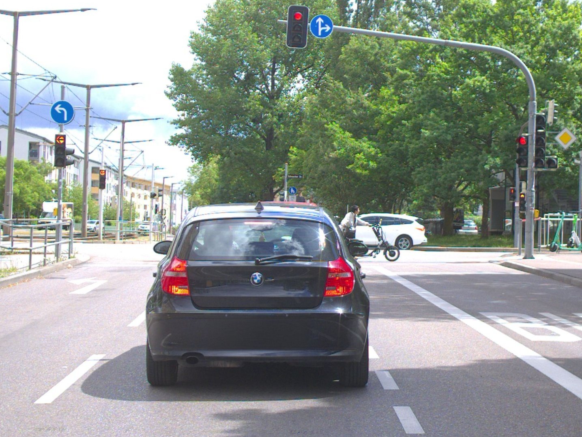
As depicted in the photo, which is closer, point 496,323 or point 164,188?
point 496,323

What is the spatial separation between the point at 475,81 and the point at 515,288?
4277 centimetres

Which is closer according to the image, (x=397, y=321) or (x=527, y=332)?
(x=527, y=332)

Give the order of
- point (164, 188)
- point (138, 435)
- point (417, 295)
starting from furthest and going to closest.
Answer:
point (164, 188) > point (417, 295) > point (138, 435)

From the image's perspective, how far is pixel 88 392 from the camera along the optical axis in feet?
34.7

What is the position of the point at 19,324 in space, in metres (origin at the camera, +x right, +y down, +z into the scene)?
(-3.11, 1.21, 15.99)

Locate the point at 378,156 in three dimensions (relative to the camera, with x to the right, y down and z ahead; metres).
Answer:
(4.41, -3.08, 69.87)

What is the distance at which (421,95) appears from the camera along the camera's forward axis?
71.3 meters

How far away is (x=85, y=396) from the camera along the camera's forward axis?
34.1ft

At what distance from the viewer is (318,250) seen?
35.3ft

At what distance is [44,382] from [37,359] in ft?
5.68

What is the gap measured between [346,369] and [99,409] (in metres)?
2.02

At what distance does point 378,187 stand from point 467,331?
58302 mm

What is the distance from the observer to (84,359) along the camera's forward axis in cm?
1286

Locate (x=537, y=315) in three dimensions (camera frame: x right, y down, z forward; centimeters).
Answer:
(328, 128, 1847)

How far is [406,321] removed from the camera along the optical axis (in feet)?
55.5

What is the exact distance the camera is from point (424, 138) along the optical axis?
6823 cm

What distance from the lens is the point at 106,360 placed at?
499 inches

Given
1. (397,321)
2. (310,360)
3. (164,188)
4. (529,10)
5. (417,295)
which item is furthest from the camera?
(164,188)

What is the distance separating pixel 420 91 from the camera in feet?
239

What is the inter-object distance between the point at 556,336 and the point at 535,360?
7.93ft

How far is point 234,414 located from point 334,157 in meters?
69.5

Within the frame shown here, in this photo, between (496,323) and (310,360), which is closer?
(310,360)
